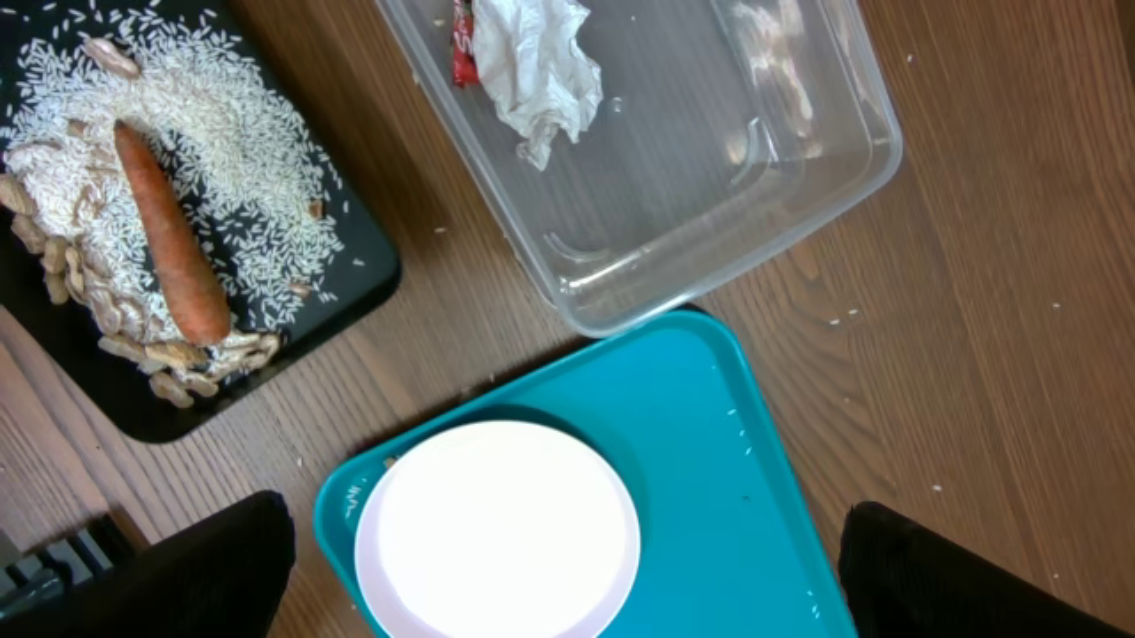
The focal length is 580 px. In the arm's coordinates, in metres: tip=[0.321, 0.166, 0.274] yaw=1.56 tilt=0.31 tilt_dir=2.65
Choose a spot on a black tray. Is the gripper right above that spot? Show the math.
Black tray: pixel (61, 326)
Going straight down, the gripper lands at: (504, 296)
Error right in the picture: about -0.251 m
Error up in the picture: about -0.013 m
Picture right, in the arm's axes = (cos(yaw), sin(yaw)) = (cos(1.56), sin(1.56)) = (0.011, 1.000)
Picture up, in the arm's axes = (-sin(yaw), cos(yaw)) = (-1.000, 0.011)
Move = error right * picture right + error up * picture up = -0.251 * (0.011, 1.000) + (-0.013) * (-1.000, 0.011) = (0.010, -0.251) m
New position = tip + move = (0.321, 0.166) + (0.010, -0.251) = (0.331, -0.085) m
Distance to move = sqrt(0.010^2 + (-0.251)^2) = 0.251 m
Lined up (within 0.02 m)? 0.251 >= 0.02, so no
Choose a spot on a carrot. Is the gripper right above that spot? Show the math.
Carrot: pixel (195, 300)
Going straight down, the gripper lands at: (504, 296)
Error right in the picture: about -0.169 m
Error up in the picture: about 0.004 m
Picture right, in the arm's axes = (cos(yaw), sin(yaw)) = (cos(1.56), sin(1.56)) = (0.011, 1.000)
Picture up, in the arm's axes = (-sin(yaw), cos(yaw)) = (-1.000, 0.011)
Move = error right * picture right + error up * picture up = -0.169 * (0.011, 1.000) + 0.004 * (-1.000, 0.011) = (-0.006, -0.169) m
New position = tip + move = (0.321, 0.166) + (-0.006, -0.169) = (0.315, -0.003) m
Distance to move = sqrt((-0.006)^2 + (-0.169)^2) = 0.169 m
Lined up (within 0.02 m)? 0.169 >= 0.02, so no
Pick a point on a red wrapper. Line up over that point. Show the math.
Red wrapper: pixel (458, 45)
Going straight down, the gripper lands at: (504, 296)
Error right in the picture: about -0.024 m
Error up in the picture: about 0.142 m
Picture right, in the arm's axes = (cos(yaw), sin(yaw)) = (cos(1.56), sin(1.56)) = (0.011, 1.000)
Picture up, in the arm's axes = (-sin(yaw), cos(yaw)) = (-1.000, 0.011)
Move = error right * picture right + error up * picture up = -0.024 * (0.011, 1.000) + 0.142 * (-1.000, 0.011) = (-0.142, -0.022) m
New position = tip + move = (0.321, 0.166) + (-0.142, -0.022) = (0.179, 0.144) m
Distance to move = sqrt((-0.142)^2 + (-0.022)^2) = 0.144 m
Lined up already (within 0.02 m)? 0.144 >= 0.02, so no
